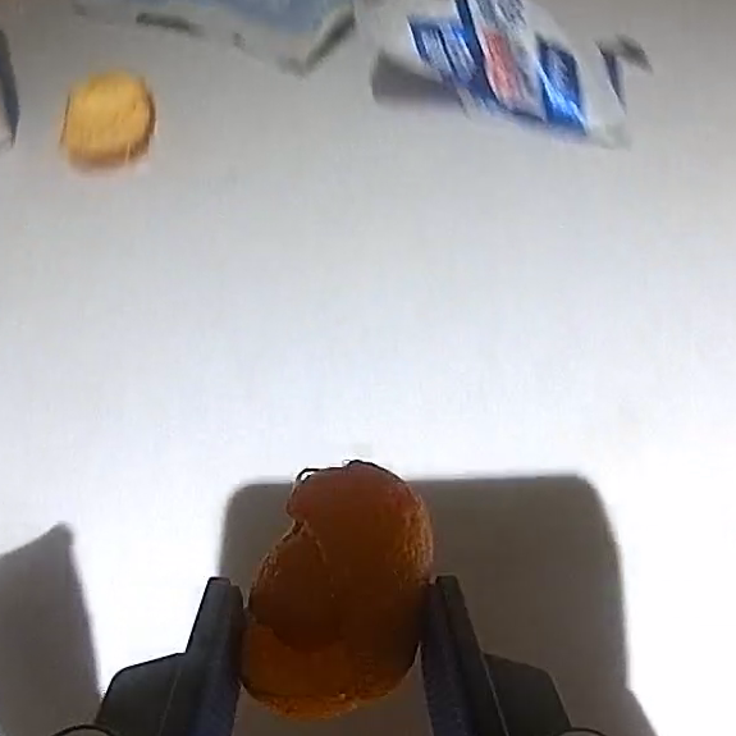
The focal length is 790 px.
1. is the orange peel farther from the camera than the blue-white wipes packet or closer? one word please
Closer.
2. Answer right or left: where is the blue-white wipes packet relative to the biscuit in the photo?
Right.
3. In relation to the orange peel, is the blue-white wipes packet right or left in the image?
Right.
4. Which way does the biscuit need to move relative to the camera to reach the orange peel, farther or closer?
Closer.
